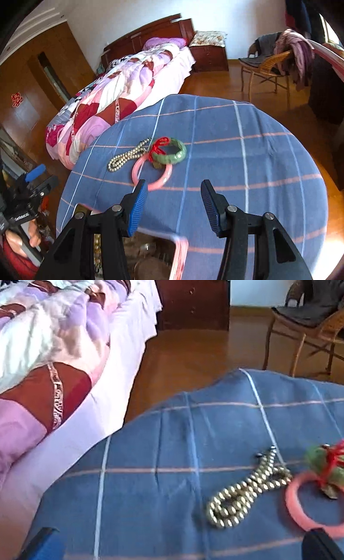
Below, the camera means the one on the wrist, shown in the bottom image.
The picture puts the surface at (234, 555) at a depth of 20.8 cm.
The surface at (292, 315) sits 115.2 cm from the camera.
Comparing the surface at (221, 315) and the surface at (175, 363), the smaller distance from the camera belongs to the surface at (175, 363).
